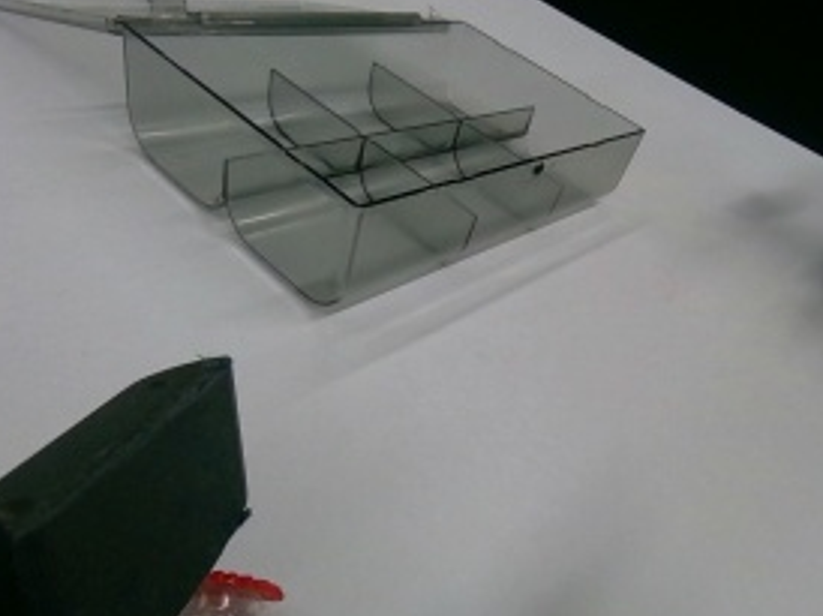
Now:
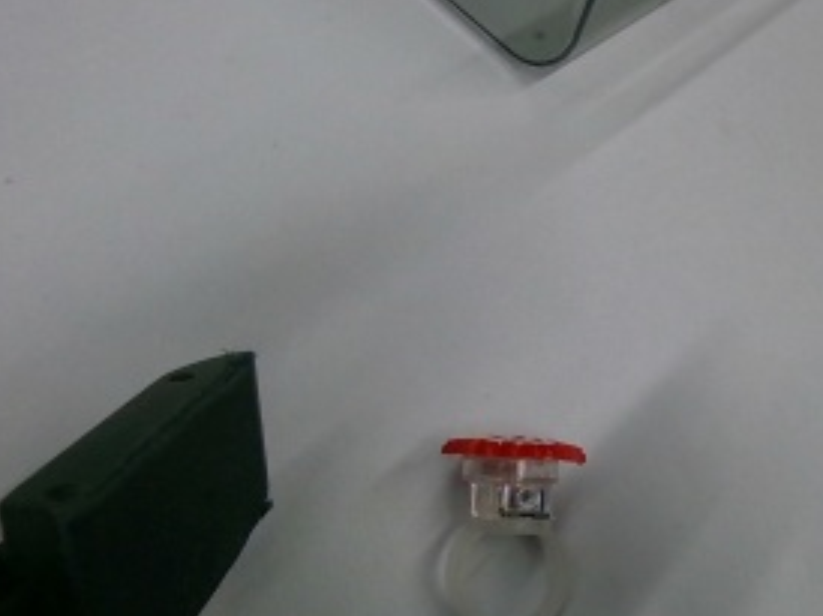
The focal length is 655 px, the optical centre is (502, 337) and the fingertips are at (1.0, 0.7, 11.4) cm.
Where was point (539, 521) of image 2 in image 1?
out of view
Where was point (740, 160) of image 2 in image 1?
[492, 379]
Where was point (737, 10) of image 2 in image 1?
[504, 274]
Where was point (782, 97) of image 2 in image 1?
[534, 335]
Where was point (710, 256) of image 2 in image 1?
[455, 449]
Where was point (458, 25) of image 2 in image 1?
[266, 275]
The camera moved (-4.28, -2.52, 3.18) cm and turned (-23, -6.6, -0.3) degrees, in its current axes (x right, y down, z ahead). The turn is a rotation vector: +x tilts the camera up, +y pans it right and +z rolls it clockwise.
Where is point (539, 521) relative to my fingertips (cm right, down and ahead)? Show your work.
Match in image 1: out of view, so can't triangulate
Depth: about 12.0 cm
Right of the camera = (x - centre x) * depth / focal length = (539 - 502) * 12.0 / 655 = 0.7 cm
Down from the camera = (y - centre y) * depth / focal length = (521 - 337) * 12.0 / 655 = 3.4 cm
From the fingertips = (right, down, depth) - fingertips = (0.7, 3.4, 12.0) - (1.0, 0.7, 11.4) = (-0.3, 2.7, 0.6) cm
Between the fingers? no
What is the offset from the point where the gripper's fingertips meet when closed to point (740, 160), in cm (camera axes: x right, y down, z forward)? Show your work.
Match in image 1: (492, 379)
Lens distortion: small
With the camera's turn undone = (492, 379) rotated by (23, 6.6, 0.3) degrees = (571, 107)
Shift in x = 571 - 740 = -169 px
Pixels from centre = 571 - 502 = 69 px
Depth = (focal length * move right - pixels from centre * move ahead) / shift = (655 * (-4.28) - 69 * 3.18) / (-169) = (-2803.4 - 219.42) / (-169) = -3022.82 / (-169) = 17.9 cm
Right of the camera = (x - centre x) * depth / focal length = (740 - 502) * 17.9 / 655 = 6.5 cm
Down from the camera = (y - centre y) * depth / focal length = (160 - 337) * 17.9 / 655 = -4.8 cm
From the fingertips = (right, down, depth) - fingertips = (6.5, -4.8, 17.9) - (1.0, 0.7, 11.4) = (5.5, -5.5, 6.5) cm
Between the fingers? no
